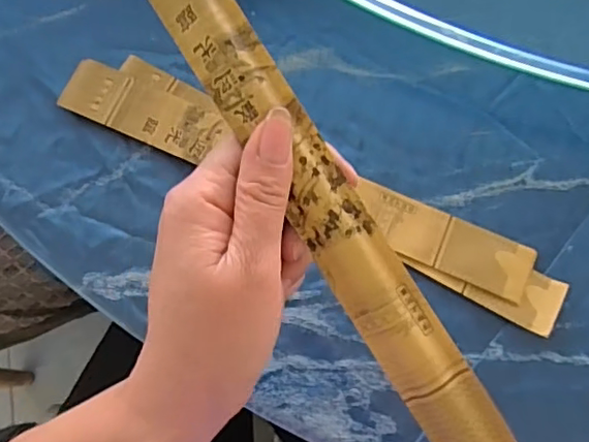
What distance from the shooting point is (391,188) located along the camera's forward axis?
13.29 inches

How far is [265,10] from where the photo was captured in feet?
1.18

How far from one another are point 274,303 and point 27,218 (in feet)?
0.56

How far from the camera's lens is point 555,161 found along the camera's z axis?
35.4cm

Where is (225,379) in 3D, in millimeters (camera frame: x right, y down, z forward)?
(-24, 55, 212)

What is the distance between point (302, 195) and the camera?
0.755 ft

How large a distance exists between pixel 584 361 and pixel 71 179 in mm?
281

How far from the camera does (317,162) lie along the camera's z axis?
0.23 metres

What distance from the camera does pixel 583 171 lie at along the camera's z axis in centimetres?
35.4

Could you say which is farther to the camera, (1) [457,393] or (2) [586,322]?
(2) [586,322]

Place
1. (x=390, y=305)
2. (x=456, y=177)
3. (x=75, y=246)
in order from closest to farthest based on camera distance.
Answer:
(x=390, y=305), (x=75, y=246), (x=456, y=177)

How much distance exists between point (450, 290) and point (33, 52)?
26.6cm

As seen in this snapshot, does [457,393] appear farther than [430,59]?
No

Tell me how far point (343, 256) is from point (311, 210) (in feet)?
0.07

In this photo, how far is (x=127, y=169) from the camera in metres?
0.33

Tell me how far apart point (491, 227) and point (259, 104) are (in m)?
0.17

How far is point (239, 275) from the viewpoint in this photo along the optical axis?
0.21 metres

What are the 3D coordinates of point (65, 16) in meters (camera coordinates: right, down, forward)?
(-0.135, -0.121, 0.345)

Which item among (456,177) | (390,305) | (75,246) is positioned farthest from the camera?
(456,177)

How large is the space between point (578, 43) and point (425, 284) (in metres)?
0.18

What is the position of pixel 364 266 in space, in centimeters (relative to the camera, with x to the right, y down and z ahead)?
(2.6, 1.7, 23.1)

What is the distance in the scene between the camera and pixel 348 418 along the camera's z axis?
1.003 ft

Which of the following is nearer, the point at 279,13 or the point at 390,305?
the point at 390,305
